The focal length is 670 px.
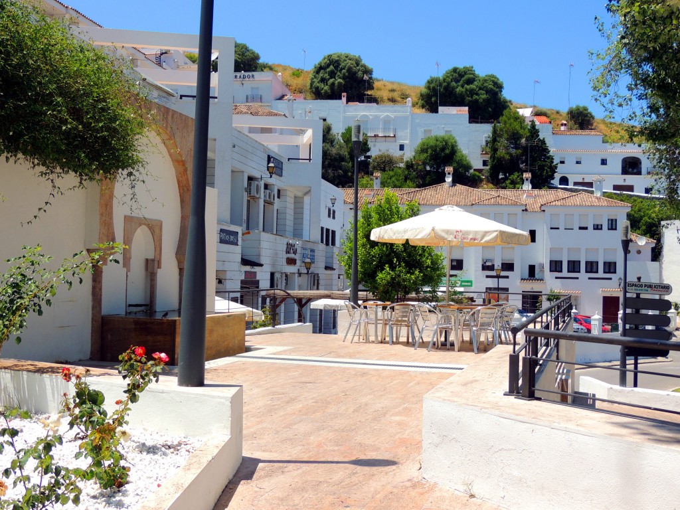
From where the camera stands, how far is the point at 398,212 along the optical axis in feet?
79.4

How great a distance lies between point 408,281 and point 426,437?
702 inches

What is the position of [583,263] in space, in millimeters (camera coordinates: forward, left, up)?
(60031, -21938, -748)

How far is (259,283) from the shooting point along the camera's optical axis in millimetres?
34062

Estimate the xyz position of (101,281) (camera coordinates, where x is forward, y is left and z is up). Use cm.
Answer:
(982, 352, -40)

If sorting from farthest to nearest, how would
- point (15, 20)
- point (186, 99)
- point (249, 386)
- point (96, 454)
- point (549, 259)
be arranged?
point (549, 259)
point (186, 99)
point (249, 386)
point (15, 20)
point (96, 454)

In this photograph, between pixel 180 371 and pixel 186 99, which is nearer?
pixel 180 371

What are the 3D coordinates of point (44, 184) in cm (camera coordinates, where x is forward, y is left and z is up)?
(872, 386, 92)

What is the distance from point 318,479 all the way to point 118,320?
5.82 meters

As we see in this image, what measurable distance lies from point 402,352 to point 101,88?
7061 mm

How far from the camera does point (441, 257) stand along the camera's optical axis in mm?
24484

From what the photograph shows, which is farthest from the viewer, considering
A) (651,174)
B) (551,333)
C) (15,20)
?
(651,174)

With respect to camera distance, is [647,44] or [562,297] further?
[562,297]

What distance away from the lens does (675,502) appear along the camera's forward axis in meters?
3.78

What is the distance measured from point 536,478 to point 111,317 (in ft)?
23.6

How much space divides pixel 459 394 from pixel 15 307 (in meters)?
3.60

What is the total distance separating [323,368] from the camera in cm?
1009

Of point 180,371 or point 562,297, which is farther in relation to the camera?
point 562,297

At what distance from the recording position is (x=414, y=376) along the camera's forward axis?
9.43 m

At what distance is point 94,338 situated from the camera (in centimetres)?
966

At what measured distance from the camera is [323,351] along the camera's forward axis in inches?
483

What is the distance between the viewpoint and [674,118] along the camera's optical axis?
938cm

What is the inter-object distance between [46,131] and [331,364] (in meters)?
5.35
